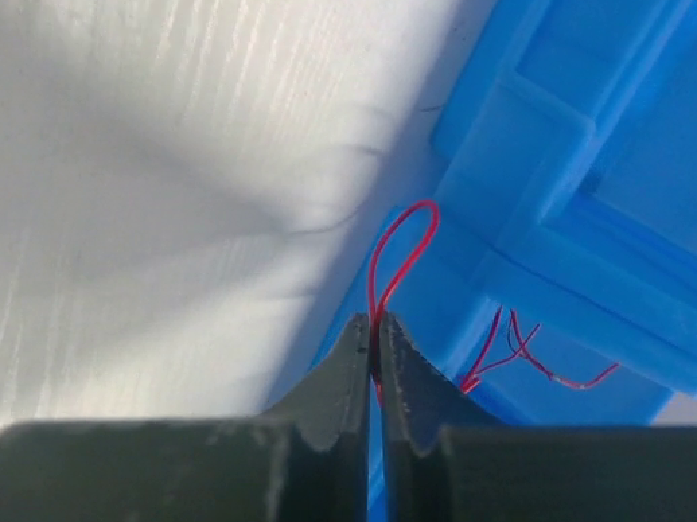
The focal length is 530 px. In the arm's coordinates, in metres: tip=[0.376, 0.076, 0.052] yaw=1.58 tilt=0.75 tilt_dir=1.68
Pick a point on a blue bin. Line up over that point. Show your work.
Blue bin: at (692, 171)
Spot straight below the gripper: (298, 254)
Offset right in the image ≈ 0.249 m
Offset up in the image ≈ -0.072 m, after correcting for the viewing angle (in raw pixels, the point is above the landing spot)
Image right, in the arm's axes = (cos(yaw), sin(yaw)) = (cos(1.58), sin(1.58)) = (-0.009, 1.000)
Image up, in the arm's axes = (-sin(yaw), cos(yaw)) = (-1.000, -0.009)
Move = offset right × image right + offset up × image up = 0.249 × (-0.009, 1.000) + (-0.072) × (-1.000, -0.009) = (0.070, 0.250) m
New position = tip + move = (0.376, 0.076) + (0.070, 0.250) = (0.446, 0.326) m
Length of the move = √(0.070² + 0.250²) = 0.260 m
Already lined up (within 0.02 m)? 0.260 ≥ 0.02, so no
